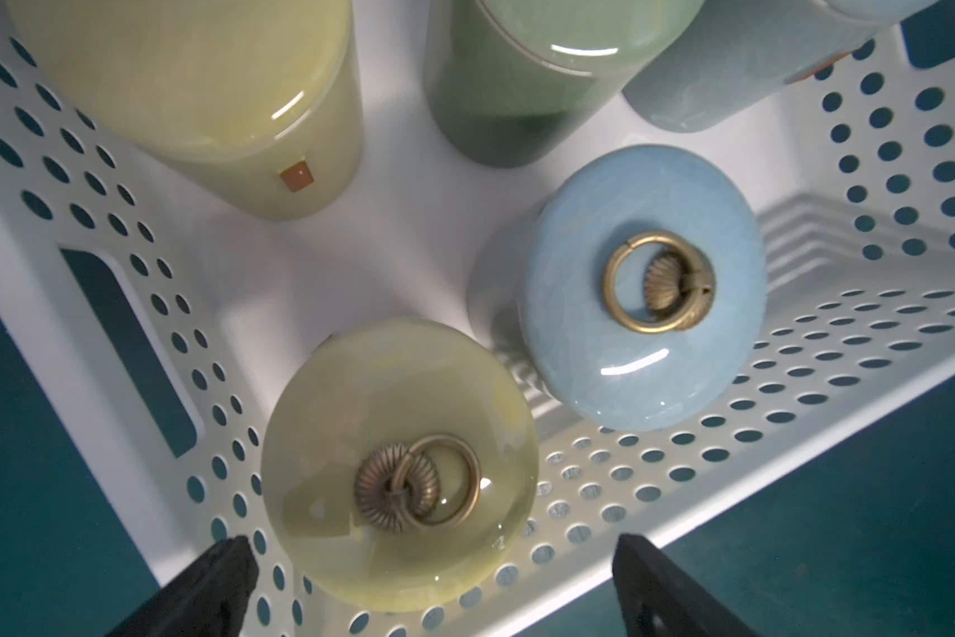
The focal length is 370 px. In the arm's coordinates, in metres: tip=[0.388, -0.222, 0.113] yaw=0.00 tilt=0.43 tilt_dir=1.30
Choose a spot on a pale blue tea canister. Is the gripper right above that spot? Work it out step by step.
Pale blue tea canister: at (619, 286)
Where the gripper would land: (433, 534)
Offset right in the picture ~ 0.050 m
Offset up in the picture ~ 0.061 m
Picture right, in the arm's axes = (cos(yaw), sin(yaw)) = (cos(0.00), sin(0.00)) = (1.000, 0.000)
Picture up, in the arm's axes = (-sin(yaw), cos(yaw)) = (0.000, 1.000)
Move = offset right * picture right + offset up * picture up = 0.050 * (1.000, 0.000) + 0.061 * (0.000, 1.000) = (0.050, 0.061) m
Goal = tip + move = (0.388, -0.222) + (0.050, 0.061) = (0.438, -0.161) m
Distance to move = sqrt(0.050**2 + 0.061**2) = 0.079 m
Lined up (within 0.02 m)? 0.079 >= 0.02, so no
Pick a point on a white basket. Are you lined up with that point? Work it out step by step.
White basket: at (272, 286)
Where the gripper would land: (433, 534)
Offset right in the picture ~ -0.065 m
Offset up in the picture ~ 0.065 m
Picture right, in the arm's axes = (cos(yaw), sin(yaw)) = (cos(0.00), sin(0.00)) = (1.000, 0.000)
Picture up, in the arm's axes = (-sin(yaw), cos(yaw)) = (0.000, 1.000)
Move = offset right * picture right + offset up * picture up = -0.065 * (1.000, 0.000) + 0.065 * (0.000, 1.000) = (-0.065, 0.065) m
Goal = tip + move = (0.388, -0.222) + (-0.065, 0.065) = (0.323, -0.157) m
Distance to move = sqrt((-0.065)**2 + 0.065**2) = 0.092 m
Lined up (within 0.02 m)? 0.092 >= 0.02, so no
